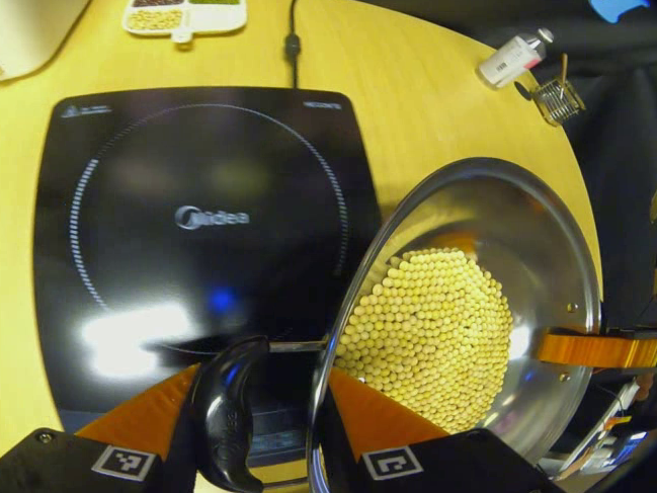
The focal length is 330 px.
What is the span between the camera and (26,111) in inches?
7.37

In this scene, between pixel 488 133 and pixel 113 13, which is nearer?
pixel 113 13

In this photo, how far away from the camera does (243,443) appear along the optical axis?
0.319 ft

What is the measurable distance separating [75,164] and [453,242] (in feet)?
0.910

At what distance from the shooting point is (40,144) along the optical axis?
19.3 cm

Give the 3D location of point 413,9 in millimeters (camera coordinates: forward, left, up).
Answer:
(419, -187, 471)

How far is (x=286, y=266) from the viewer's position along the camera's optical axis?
0.227 metres

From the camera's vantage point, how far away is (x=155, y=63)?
258 mm

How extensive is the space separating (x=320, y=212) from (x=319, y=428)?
7.02 inches

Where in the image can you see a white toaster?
(12, 12)

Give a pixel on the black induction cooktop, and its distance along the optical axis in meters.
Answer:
(210,220), 0.209 meters

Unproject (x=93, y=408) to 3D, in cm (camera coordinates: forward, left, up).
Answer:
(15.0, 15.0, -13.1)

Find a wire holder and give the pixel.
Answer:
(559,100)

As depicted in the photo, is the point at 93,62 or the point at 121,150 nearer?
the point at 121,150

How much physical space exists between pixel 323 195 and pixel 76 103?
8.79 inches

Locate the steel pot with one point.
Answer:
(559,255)

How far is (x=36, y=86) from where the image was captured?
0.193 metres

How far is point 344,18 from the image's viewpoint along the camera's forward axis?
0.376 meters

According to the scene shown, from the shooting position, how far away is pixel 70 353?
15.2cm

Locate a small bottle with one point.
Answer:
(508,60)

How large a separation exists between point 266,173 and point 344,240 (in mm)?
83

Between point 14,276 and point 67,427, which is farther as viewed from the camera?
point 14,276
